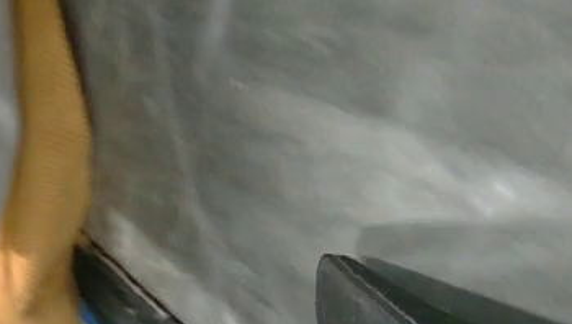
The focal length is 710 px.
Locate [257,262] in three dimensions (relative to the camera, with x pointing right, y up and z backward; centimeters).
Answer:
(-0.8, -2.7, -19.5)

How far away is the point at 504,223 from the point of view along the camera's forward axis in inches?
4.94

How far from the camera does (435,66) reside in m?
0.123

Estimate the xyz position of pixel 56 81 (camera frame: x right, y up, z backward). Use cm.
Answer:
(-7.4, 2.6, -22.1)

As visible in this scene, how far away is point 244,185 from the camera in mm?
184

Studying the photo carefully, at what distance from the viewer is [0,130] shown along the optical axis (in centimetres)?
20.5

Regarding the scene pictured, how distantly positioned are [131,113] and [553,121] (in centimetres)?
13.9

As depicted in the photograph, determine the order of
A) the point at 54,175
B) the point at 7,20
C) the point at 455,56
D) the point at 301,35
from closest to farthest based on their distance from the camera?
1. the point at 455,56
2. the point at 301,35
3. the point at 7,20
4. the point at 54,175

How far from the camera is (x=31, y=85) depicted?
0.715ft

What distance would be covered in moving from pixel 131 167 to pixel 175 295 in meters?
0.049

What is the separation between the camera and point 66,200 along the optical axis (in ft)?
0.817

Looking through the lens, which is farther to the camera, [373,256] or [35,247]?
[35,247]

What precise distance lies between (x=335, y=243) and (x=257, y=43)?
48 mm

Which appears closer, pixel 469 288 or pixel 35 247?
pixel 469 288

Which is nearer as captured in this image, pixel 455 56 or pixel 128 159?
pixel 455 56

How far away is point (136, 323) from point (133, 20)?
143mm

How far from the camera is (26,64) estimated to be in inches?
8.44

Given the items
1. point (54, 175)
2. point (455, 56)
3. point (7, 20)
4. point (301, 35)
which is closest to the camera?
point (455, 56)

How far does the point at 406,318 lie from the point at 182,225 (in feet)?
0.418

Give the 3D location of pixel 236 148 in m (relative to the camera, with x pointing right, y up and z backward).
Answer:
(-0.013, 0.003, -0.180)

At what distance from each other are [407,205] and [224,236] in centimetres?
7.6

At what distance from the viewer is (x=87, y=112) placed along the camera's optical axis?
24.6 centimetres

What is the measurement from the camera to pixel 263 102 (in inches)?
6.44
